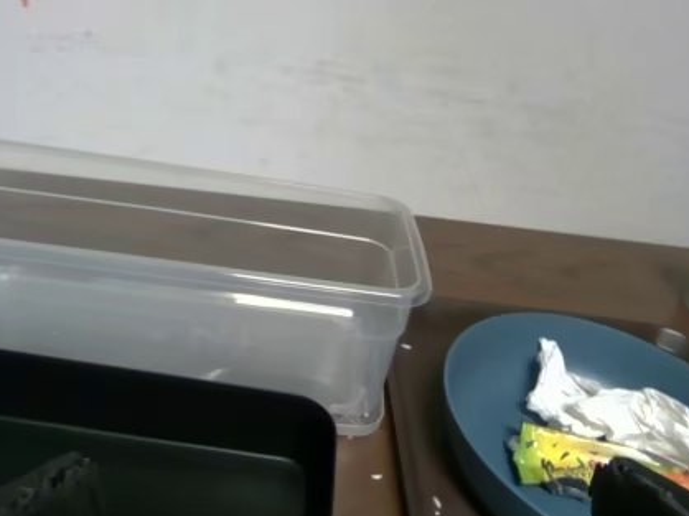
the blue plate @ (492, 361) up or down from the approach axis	down
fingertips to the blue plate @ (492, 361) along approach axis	240 millimetres
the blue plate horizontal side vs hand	right
